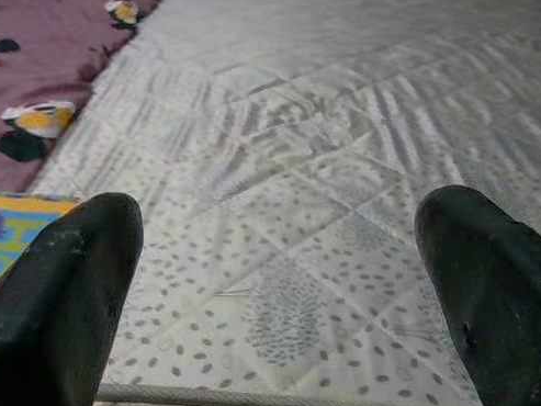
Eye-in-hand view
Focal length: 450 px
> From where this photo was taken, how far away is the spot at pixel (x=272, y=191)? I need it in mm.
478
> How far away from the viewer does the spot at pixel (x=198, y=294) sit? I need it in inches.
14.5
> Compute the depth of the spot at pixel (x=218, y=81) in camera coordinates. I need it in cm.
69.3
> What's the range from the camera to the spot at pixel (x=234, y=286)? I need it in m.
0.375
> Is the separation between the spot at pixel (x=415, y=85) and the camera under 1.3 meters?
yes
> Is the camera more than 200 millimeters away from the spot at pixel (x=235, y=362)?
yes
